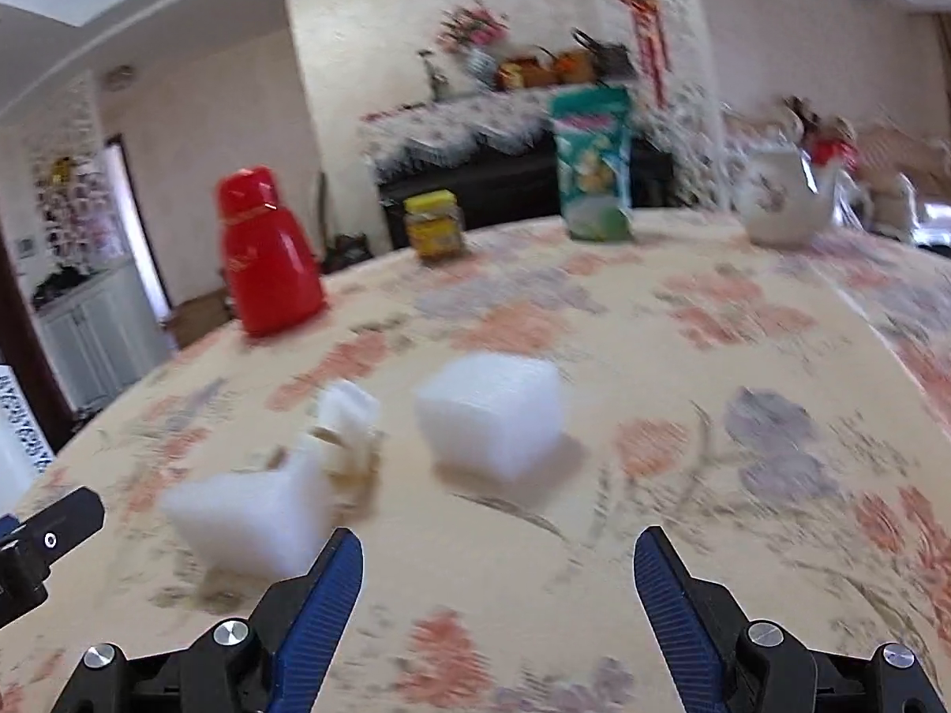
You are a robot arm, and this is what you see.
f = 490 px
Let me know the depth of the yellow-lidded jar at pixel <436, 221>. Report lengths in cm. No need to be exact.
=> 71 centimetres
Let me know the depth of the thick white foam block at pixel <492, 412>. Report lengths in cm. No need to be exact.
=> 25 centimetres
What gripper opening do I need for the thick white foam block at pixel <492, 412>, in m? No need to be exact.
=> 0.09 metres
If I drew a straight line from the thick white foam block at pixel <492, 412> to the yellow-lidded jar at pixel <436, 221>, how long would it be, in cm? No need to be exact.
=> 56 centimetres
